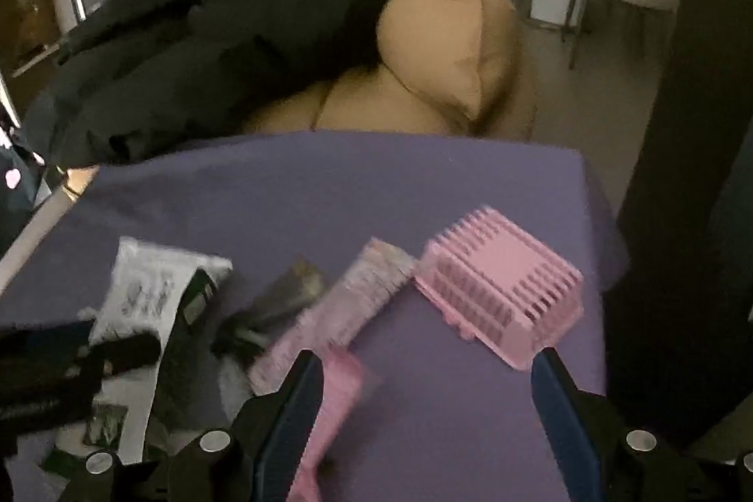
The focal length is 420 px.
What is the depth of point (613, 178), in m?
1.268
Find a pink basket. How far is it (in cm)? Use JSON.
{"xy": [501, 291], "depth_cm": 19.9}
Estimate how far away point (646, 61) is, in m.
2.012
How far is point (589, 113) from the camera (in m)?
1.562
